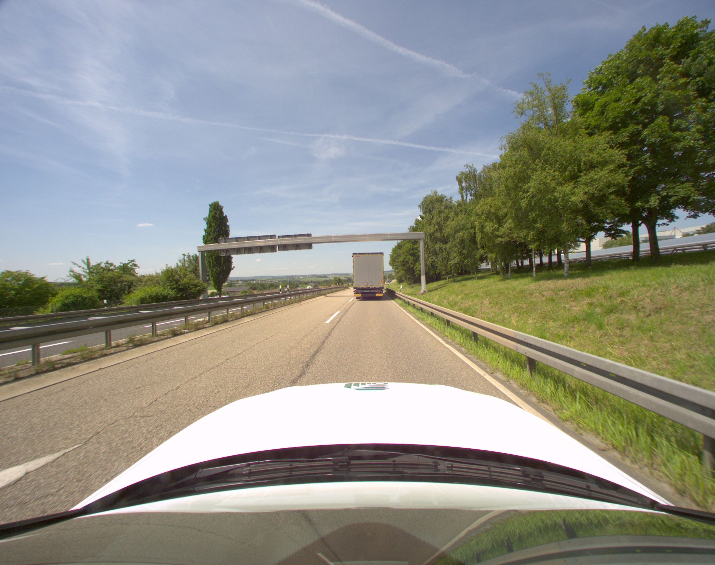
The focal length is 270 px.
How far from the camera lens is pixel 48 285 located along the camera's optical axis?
21.9m

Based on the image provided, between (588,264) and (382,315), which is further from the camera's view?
(588,264)

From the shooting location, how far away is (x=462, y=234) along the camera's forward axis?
2554cm

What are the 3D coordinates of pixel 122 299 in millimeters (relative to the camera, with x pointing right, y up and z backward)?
(-22594, -1749, -25191)

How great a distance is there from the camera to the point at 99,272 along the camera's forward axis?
27749 millimetres

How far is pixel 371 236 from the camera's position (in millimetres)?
28376

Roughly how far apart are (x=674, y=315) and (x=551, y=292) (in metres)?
5.84

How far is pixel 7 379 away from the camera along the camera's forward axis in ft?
13.8

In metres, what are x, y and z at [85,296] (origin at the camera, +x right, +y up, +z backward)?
(-18.16, -1.02, -17.52)

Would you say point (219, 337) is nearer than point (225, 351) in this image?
No

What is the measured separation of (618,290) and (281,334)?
432 inches

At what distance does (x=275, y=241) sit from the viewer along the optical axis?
29373mm

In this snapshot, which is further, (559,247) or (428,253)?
(428,253)

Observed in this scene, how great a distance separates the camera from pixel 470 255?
26667 mm

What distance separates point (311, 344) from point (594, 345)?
6849 millimetres

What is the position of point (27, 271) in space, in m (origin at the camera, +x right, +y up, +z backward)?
(-25.65, 0.72, -20.48)

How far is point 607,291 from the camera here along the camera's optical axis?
9082 mm

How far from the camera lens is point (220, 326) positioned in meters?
9.53

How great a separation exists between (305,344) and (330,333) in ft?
5.15

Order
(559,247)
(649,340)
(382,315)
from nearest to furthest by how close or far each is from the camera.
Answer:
(649,340), (382,315), (559,247)

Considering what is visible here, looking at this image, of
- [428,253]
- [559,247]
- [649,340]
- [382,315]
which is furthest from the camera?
[428,253]

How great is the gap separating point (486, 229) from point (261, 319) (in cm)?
1585

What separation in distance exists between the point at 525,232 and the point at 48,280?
3529 cm
